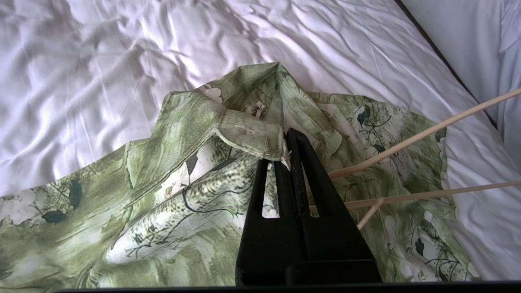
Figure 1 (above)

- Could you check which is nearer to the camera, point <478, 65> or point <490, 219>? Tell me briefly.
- The closer one is point <490, 219>.
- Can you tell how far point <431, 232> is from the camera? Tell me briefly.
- That's 38.0cm.
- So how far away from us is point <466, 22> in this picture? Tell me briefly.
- Its depth is about 97.7cm.
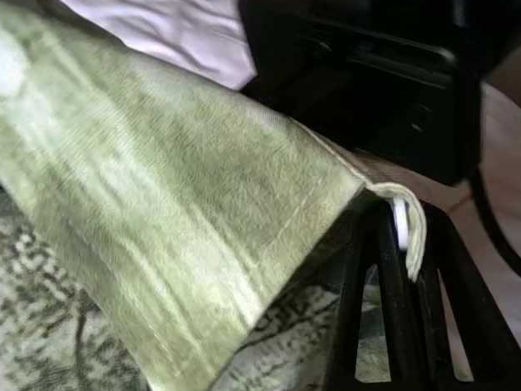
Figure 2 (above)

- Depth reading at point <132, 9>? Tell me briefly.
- Looks like 64.1cm.
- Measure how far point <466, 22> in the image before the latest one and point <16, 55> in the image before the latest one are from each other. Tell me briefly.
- 130.7cm or so.
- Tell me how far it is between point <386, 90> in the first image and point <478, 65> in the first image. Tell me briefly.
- The distance is about 79.0cm.
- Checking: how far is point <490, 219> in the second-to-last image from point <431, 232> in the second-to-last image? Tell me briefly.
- ~12.6cm
